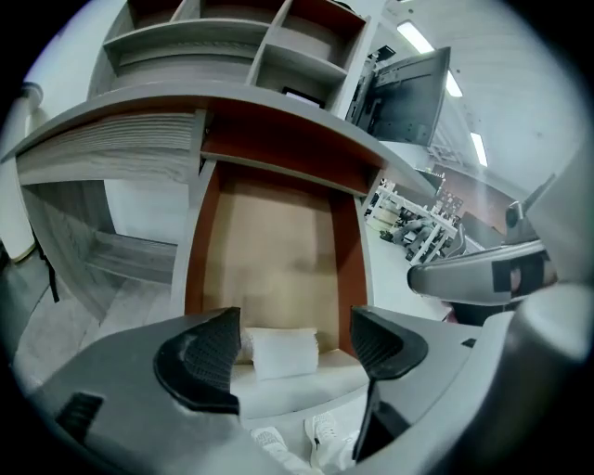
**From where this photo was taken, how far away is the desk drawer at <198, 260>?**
about 11.4 cm

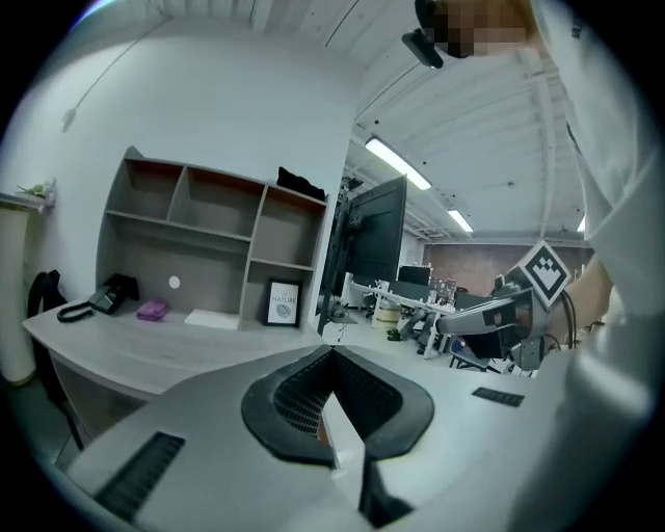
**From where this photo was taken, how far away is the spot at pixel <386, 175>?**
about 239.4 cm

